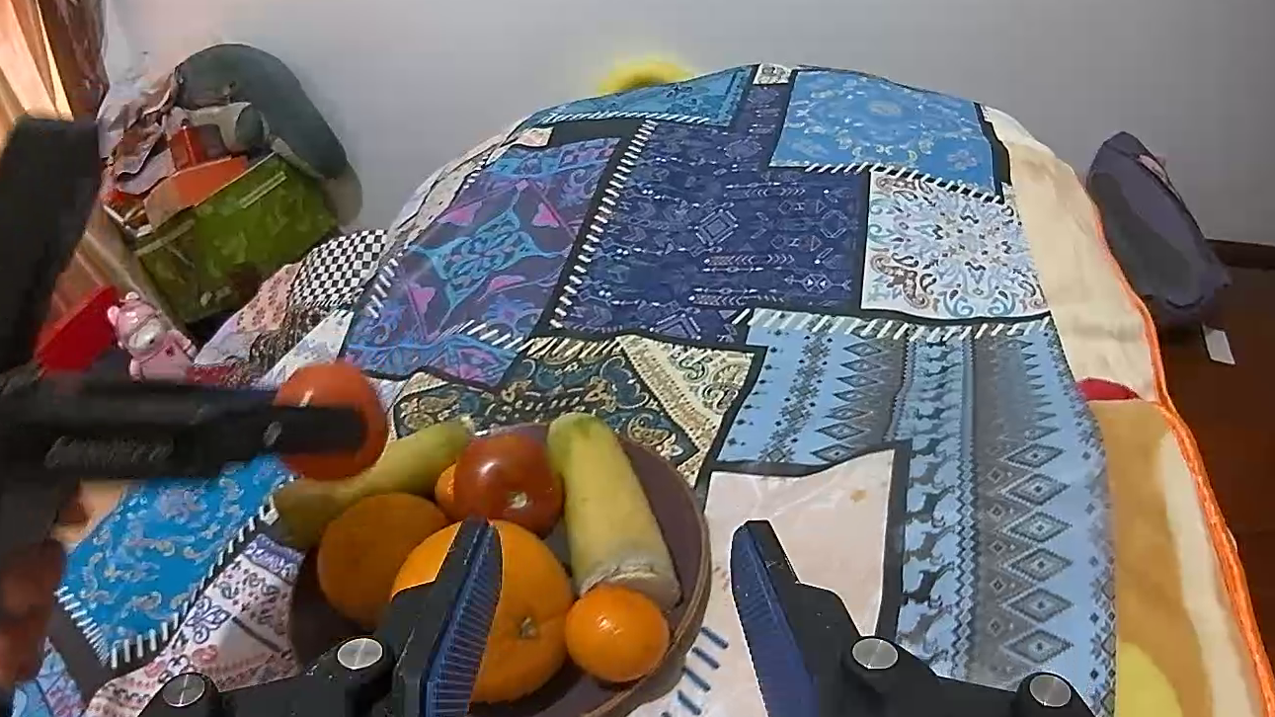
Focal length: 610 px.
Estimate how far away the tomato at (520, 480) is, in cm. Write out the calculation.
Real size: about 4.6 cm
Edge pixels: (455, 465), (562, 491)
Size in pixels = sqrt((562 - 455)^2 + (491 - 465)^2) = 110 px
Distance = focal length * real size / size in pixels = 610 * 4.6 / 110 = 25.5 cm
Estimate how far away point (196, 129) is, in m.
1.233
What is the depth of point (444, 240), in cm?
53.9
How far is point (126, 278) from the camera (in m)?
1.309
